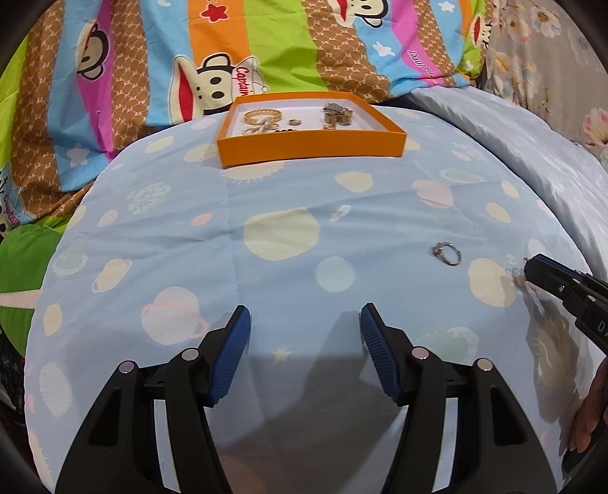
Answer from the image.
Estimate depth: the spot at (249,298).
5.3 inches.
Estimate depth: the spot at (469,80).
23.1 inches.
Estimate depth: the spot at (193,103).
14.8 inches.
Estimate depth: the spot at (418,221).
6.8 inches.
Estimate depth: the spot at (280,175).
8.4 inches.
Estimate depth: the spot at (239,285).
5.5 inches.
